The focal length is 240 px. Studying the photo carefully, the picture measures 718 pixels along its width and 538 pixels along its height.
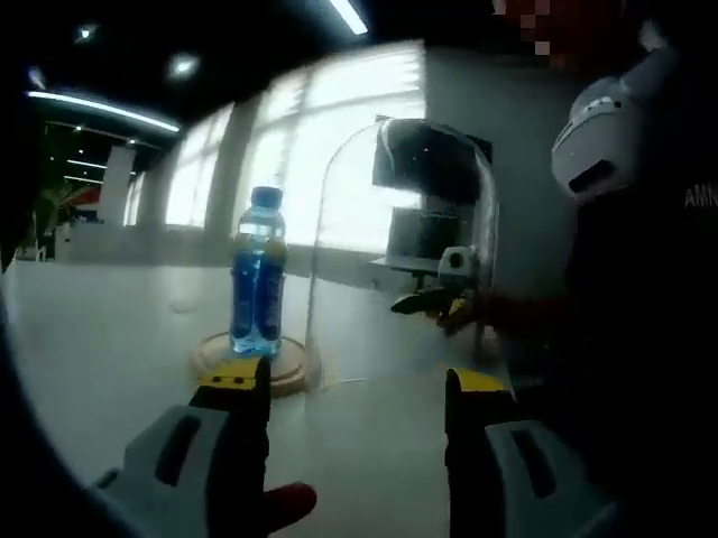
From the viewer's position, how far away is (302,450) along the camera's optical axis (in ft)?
0.48

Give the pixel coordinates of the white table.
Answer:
(100, 325)

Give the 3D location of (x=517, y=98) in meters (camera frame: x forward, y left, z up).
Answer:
(1.001, -0.962, 1.051)

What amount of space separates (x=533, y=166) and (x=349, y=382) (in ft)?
4.46

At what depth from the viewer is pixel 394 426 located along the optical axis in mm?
194

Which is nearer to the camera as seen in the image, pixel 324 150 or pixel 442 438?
pixel 442 438

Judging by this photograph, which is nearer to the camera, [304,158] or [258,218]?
[258,218]

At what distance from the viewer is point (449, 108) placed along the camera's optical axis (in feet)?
4.07

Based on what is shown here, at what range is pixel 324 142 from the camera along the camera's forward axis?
1.64 m

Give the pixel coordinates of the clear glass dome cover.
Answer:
[399,258]

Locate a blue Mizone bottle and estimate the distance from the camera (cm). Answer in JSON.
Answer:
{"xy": [258, 275], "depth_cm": 24.6}

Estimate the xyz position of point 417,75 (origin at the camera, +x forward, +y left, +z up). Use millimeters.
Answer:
(1332, -383, 1399)

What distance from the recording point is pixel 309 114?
1.72 meters

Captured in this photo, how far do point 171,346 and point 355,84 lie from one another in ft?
6.75

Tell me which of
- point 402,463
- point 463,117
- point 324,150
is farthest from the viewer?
point 324,150

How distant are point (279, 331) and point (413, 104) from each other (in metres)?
1.65

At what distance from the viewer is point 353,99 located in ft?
5.06

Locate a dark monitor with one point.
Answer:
[432,163]

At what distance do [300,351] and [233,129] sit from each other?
2924 millimetres

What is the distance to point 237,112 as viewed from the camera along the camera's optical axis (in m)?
2.17

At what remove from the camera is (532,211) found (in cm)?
99.7
